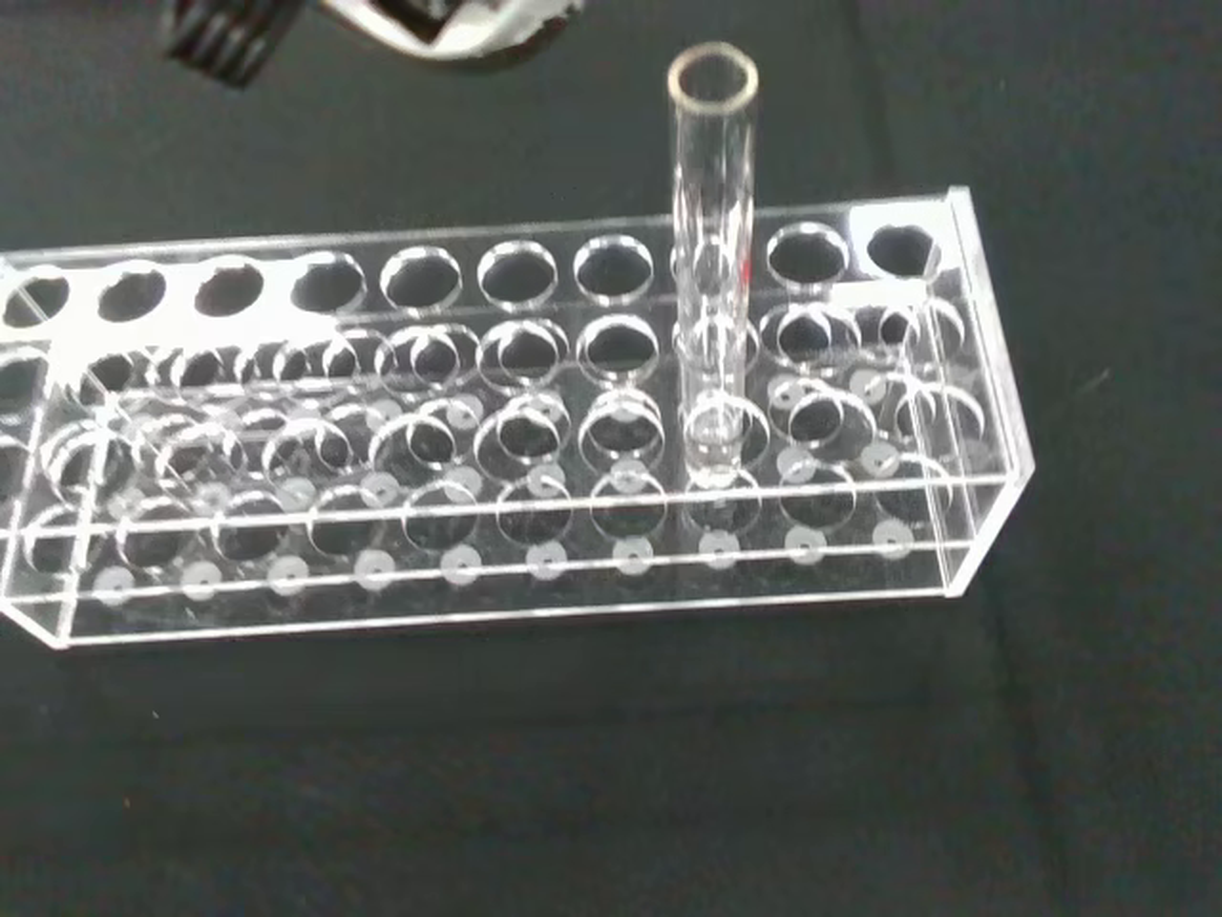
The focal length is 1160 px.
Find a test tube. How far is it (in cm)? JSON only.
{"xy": [715, 81], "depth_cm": 21.6}
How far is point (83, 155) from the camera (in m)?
0.412
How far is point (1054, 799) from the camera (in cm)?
28.8
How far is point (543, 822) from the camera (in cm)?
29.2
